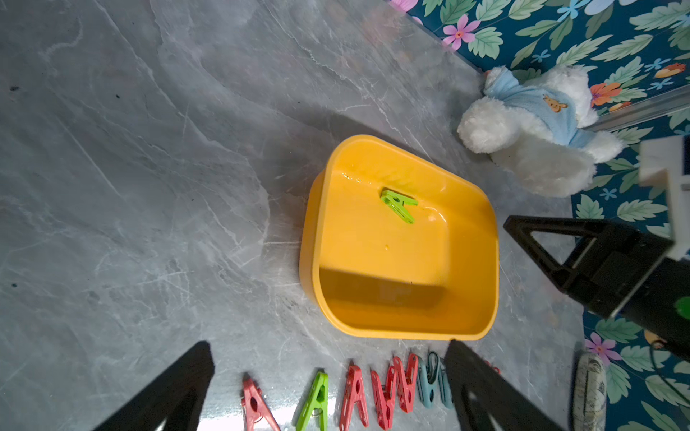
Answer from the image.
Which one is less far from the gripper tips: the green clothespin at (317, 401) or the red plastic clothespin at (384, 397)?
Answer: From the fingertips, the nearer of the green clothespin at (317, 401) and the red plastic clothespin at (384, 397) is the green clothespin.
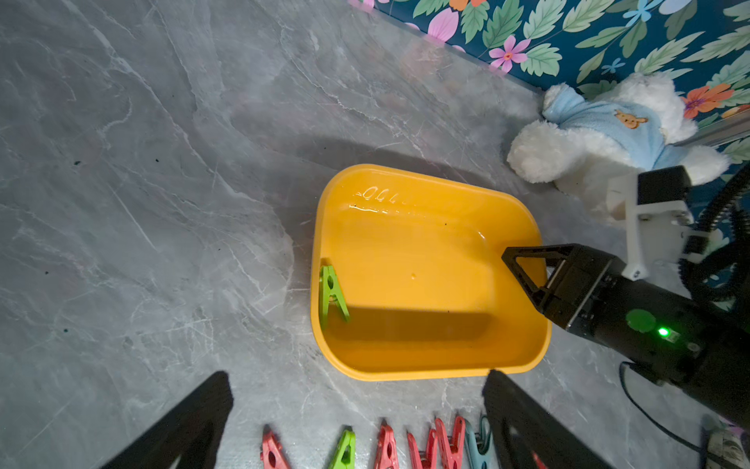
Which one is less far from the gripper tips: the green clothespin at (329, 282) or the red plastic clothespin at (269, 453)?
Answer: From the fingertips, the nearer of the green clothespin at (329, 282) and the red plastic clothespin at (269, 453) is the green clothespin.
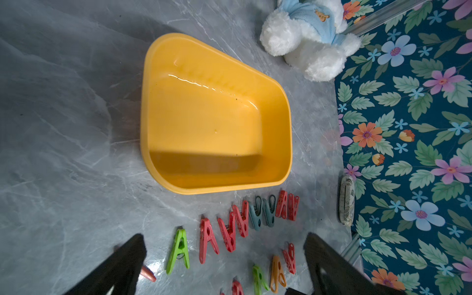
Which one is less far from the gripper tips: the green clothespin at (179, 248) or the red plastic clothespin at (289, 255)?
Answer: From the fingertips, the nearer of the green clothespin at (179, 248) and the red plastic clothespin at (289, 255) is the green clothespin.
